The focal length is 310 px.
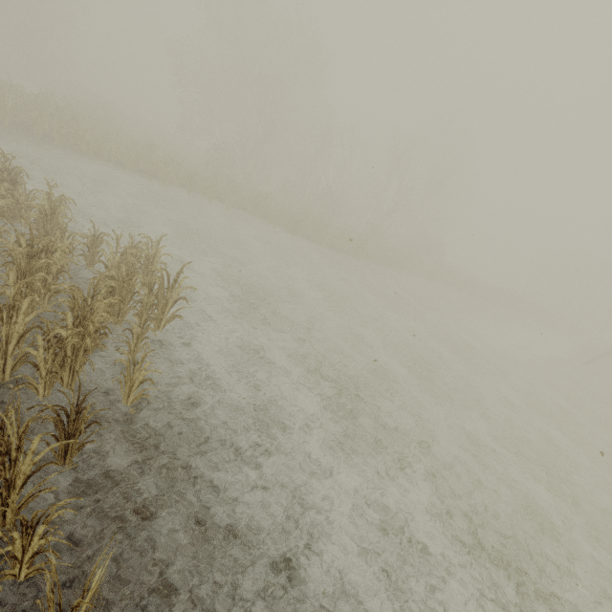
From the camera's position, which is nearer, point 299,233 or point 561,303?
point 299,233

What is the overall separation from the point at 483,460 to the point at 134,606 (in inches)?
362

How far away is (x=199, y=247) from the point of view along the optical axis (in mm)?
13508

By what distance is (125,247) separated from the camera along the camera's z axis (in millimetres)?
7828

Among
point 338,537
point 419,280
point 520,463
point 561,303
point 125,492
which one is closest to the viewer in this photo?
point 125,492

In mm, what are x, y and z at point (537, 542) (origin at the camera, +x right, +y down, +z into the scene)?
(5444, 5556, 7184)

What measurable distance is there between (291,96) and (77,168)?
34.1 metres

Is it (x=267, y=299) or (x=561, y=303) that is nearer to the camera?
(x=267, y=299)

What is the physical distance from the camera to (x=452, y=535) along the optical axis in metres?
6.28

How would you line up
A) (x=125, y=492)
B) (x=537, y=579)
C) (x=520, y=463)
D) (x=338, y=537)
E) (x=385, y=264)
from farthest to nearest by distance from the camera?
(x=385, y=264)
(x=520, y=463)
(x=537, y=579)
(x=338, y=537)
(x=125, y=492)

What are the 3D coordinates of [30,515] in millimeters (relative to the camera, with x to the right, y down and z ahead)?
(-3347, 2547, 3713)

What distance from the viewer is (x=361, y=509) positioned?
5.84 metres

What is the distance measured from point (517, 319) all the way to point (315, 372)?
34.4 meters

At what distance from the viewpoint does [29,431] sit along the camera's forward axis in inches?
176

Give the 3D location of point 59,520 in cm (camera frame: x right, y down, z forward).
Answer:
(-305, 266, 379)

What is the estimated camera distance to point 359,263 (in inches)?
952

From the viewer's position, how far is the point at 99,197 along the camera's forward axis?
13461 millimetres

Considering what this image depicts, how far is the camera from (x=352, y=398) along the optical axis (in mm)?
8773

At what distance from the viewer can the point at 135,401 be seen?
17.7 feet

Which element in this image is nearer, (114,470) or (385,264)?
(114,470)
